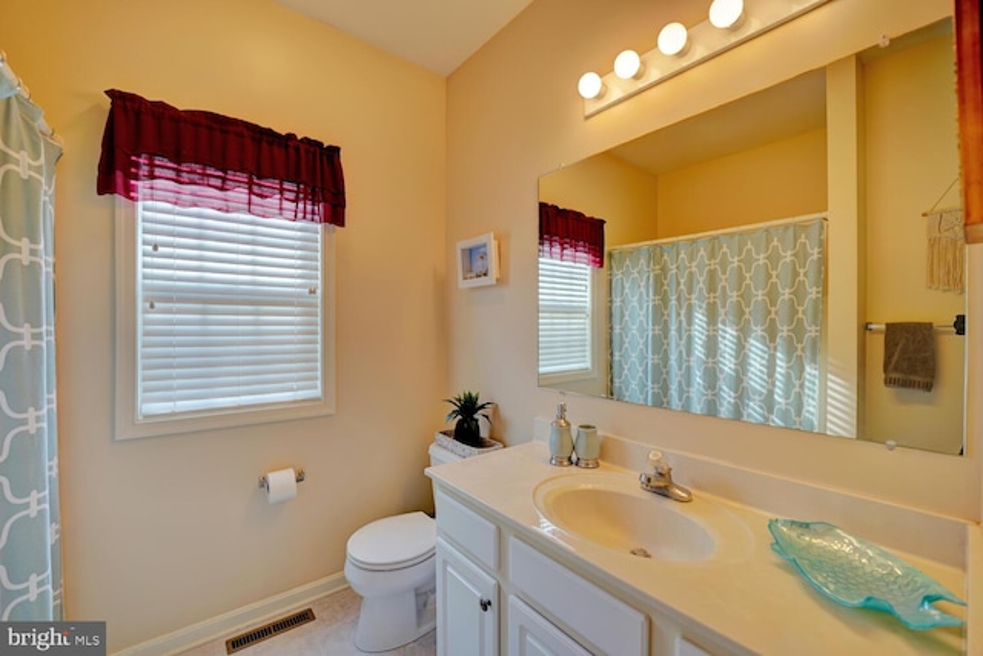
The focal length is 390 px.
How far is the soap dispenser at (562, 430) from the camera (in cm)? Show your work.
Endpoints: (561, 402), (561, 466)
Physical size ~ 22.3 cm
Apparent size = 466 - 402 = 64 px
Depth = focal length * physical size / apparent size = 390 * 22.3 / 64 = 135.9 cm
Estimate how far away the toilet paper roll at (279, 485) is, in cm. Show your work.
Endpoints: (281, 469), (281, 501)
Physical size ~ 13.9 cm
Apparent size = 501 - 469 = 32 px
Depth = focal length * physical size / apparent size = 390 * 13.9 / 32 = 169.4 cm
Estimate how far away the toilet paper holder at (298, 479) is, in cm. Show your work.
Endpoints: (258, 485), (305, 473)
Physical size ~ 22.3 cm
Apparent size = sqrt((305 - 258)**2 + (485 - 473)**2) = 49 px
Depth = focal length * physical size / apparent size = 390 * 22.3 / 49 = 177.5 cm
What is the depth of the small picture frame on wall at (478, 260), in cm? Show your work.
Endpoints: (478, 236), (478, 287)
Physical size ~ 25.1 cm
Apparent size = 287 - 236 = 51 px
Depth = focal length * physical size / apparent size = 390 * 25.1 / 51 = 191.9 cm
